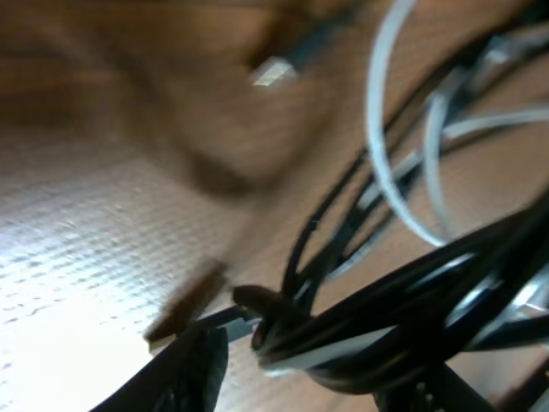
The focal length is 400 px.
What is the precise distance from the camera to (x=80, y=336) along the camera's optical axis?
0.15 m

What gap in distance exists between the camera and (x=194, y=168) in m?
0.15

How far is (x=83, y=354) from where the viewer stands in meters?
0.15

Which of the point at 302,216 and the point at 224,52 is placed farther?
the point at 302,216

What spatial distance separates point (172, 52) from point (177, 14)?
0.040 feet

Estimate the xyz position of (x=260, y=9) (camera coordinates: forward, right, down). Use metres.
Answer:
(0.149, -0.005, -0.073)

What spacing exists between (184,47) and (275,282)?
10.8cm

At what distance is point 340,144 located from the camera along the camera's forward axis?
18.8cm

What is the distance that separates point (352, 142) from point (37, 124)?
0.13 metres

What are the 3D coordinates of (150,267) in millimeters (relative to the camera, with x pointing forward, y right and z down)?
(154, -47, 23)

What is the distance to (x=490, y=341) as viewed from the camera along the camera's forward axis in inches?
2.75

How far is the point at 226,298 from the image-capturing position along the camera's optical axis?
0.18m

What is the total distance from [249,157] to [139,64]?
53 mm

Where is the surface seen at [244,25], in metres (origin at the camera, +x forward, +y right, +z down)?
(0.147, -0.011, -0.066)

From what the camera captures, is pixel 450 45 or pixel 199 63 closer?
pixel 199 63

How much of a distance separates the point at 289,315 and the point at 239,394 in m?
0.12

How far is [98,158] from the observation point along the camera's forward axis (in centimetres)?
13.4

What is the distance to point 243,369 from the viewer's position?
0.19 meters

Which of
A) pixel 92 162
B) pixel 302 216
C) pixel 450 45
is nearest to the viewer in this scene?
pixel 92 162

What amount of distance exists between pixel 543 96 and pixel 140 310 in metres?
0.30

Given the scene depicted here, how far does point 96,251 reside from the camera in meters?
0.14

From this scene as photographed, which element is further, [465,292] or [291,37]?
[291,37]

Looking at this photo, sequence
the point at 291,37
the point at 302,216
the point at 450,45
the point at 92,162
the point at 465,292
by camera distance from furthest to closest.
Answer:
the point at 450,45 > the point at 302,216 > the point at 291,37 > the point at 92,162 > the point at 465,292
